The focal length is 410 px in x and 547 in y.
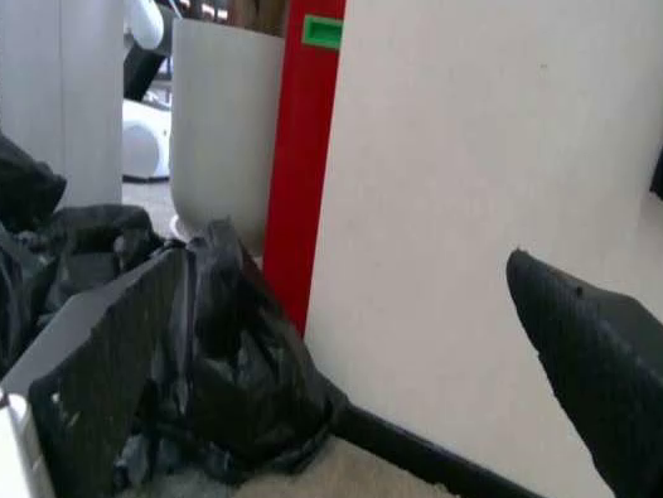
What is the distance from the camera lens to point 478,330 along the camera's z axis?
60.3 centimetres

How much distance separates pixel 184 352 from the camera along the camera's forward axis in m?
0.531

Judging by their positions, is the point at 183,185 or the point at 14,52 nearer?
the point at 14,52

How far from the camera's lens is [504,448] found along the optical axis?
612 mm

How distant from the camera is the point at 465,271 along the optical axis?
59.8 cm

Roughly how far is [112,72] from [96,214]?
0.906ft

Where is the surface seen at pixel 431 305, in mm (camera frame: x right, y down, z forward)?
(151, 64, 623)

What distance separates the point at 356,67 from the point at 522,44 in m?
0.222

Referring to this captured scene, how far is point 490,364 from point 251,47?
2.179 ft

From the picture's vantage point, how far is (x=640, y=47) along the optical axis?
19.38 inches

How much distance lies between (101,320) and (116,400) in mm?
15

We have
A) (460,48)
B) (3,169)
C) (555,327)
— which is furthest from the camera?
(3,169)

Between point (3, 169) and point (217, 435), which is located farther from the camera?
point (3, 169)

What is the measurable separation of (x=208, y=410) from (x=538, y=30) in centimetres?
55.3

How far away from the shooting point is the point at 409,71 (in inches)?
23.17

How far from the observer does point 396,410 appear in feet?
2.186

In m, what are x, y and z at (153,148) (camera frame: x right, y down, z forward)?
(-0.777, -0.329, 1.755)

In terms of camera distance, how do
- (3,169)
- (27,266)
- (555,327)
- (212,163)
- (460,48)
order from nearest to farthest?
(555,327)
(27,266)
(460,48)
(3,169)
(212,163)

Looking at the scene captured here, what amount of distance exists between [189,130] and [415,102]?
0.577m

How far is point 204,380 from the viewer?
0.512m

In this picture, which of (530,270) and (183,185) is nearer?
(530,270)

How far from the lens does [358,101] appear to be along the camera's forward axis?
24.43 inches

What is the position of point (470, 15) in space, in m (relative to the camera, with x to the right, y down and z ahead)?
(0.183, -0.230, 0.551)
